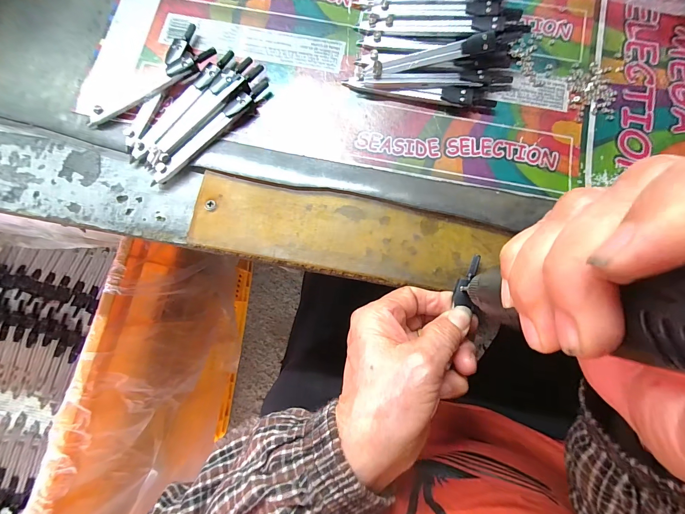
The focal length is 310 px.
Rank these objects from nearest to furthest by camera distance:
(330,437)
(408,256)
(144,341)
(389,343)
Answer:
(330,437)
(389,343)
(408,256)
(144,341)

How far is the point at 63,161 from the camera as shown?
9.71 inches

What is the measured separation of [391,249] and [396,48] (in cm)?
16.0

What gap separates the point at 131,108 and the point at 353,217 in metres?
0.197

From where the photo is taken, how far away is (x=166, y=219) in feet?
0.776

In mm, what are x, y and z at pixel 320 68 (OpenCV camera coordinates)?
(-18, -153, 252)

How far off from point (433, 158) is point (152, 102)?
0.223 meters

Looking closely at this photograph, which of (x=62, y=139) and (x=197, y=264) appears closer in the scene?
(x=62, y=139)

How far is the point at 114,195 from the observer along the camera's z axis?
0.793 feet

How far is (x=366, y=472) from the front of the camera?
0.151 m

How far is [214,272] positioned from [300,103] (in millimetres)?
386

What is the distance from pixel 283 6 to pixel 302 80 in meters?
0.071

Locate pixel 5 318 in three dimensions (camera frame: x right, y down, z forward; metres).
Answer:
(-0.531, 0.097, 0.492)

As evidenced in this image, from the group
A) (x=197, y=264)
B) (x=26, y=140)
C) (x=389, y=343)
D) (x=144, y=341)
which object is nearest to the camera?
(x=389, y=343)

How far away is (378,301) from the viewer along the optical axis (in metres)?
0.205

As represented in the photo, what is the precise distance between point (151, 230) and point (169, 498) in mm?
184

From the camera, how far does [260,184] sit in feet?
0.771

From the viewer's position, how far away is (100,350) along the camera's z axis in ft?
1.138

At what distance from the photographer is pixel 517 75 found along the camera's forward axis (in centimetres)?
24.5

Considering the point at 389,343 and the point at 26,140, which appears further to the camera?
the point at 26,140

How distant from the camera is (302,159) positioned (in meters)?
0.235

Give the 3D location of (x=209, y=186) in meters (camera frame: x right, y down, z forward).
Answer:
(-0.100, -0.053, 0.236)

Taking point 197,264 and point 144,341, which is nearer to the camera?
point 144,341
